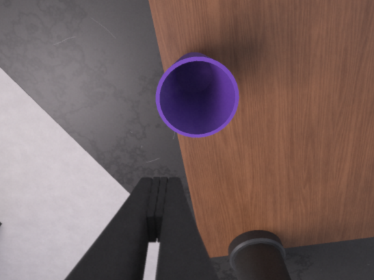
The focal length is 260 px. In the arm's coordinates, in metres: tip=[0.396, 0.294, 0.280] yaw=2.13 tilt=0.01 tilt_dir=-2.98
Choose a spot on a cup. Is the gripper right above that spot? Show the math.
Cup: pixel (197, 96)
Where the gripper would land: (177, 71)
Error right in the image ≈ 0.023 m
Error up in the image ≈ -0.026 m
Image right, in the arm's axes = (cos(yaw), sin(yaw)) = (cos(2.13), sin(2.13)) = (-0.531, 0.848)
Image up, in the arm's axes = (-sin(yaw), cos(yaw)) = (-0.848, -0.531)
Move = error right × image right + error up × image up = 0.023 × (-0.531, 0.848) + (-0.026) × (-0.848, -0.531) = (0.010, 0.033) m
New position = tip + move = (0.396, 0.294) + (0.010, 0.033) = (0.406, 0.327) m
Length of the move = √(0.010² + 0.033²) = 0.034 m
Lined up (within 0.02 m)? 0.034 ≥ 0.02, so no
